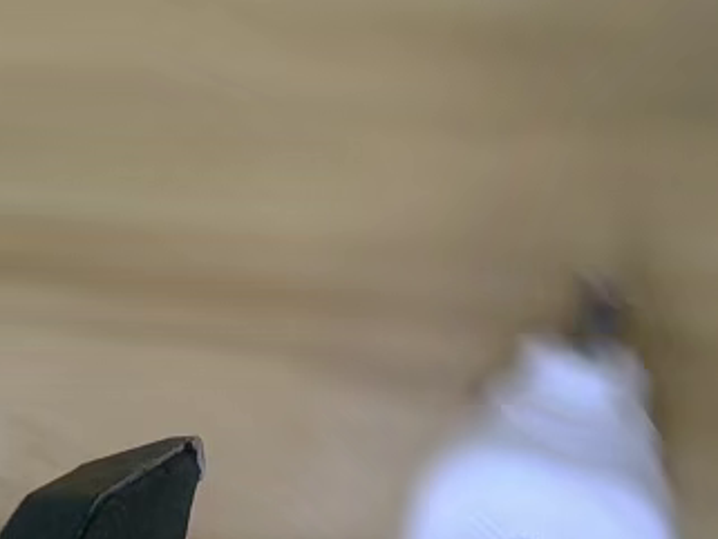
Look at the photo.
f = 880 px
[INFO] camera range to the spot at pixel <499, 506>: 15.3 centimeters.
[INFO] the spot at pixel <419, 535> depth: 15.9 centimeters.
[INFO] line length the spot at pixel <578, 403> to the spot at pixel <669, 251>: 4.1 centimeters.
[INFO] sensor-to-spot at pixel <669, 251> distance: 17.3 centimeters.
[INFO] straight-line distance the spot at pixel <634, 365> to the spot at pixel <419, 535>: 5.5 centimeters.
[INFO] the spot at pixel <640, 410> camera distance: 16.5 centimeters.
